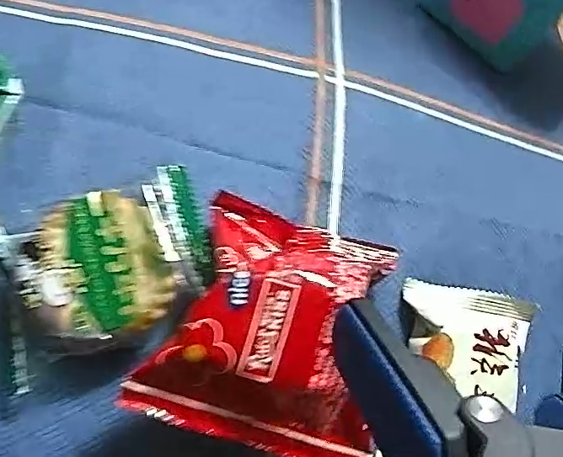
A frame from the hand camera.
<question>Could you estimate how far pixel (419, 127) is from the camera?</question>
<answer>roughly 242 millimetres</answer>
<question>Would you say pixel (489, 162) is behind pixel (302, 201), depth-wise, from the camera's view?</question>
<answer>yes</answer>
<question>How far back from the lens is pixel (393, 71)?</question>
<answer>roughly 252 millimetres</answer>
<question>distance camera pixel (73, 284)</question>
<answer>roughly 149 millimetres</answer>
<question>From the camera, how far is pixel (144, 257)?</question>
<answer>roughly 159 millimetres</answer>
<question>How far away from the viewer does pixel (496, 262) sit?</question>
<answer>roughly 229 millimetres</answer>
